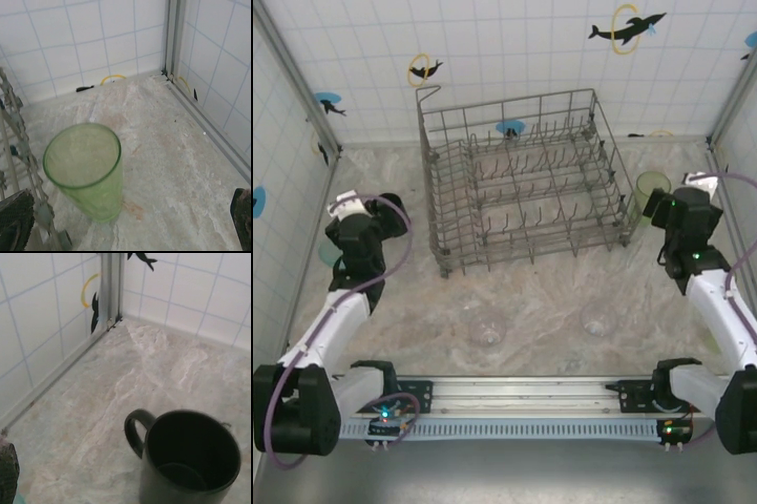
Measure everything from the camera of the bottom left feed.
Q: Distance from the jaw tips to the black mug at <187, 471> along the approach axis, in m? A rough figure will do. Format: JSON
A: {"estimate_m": 0.15}
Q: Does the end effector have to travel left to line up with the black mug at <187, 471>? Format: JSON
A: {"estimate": false}
